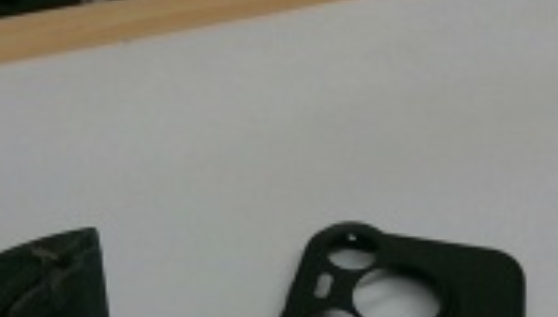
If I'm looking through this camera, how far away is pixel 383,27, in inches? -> 15.7 in
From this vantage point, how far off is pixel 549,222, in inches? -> 10.4 in
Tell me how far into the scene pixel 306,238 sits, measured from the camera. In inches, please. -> 10.3 in
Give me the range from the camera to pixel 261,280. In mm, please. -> 245 mm
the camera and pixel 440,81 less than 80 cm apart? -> Yes
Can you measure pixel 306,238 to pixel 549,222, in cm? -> 9.7 cm
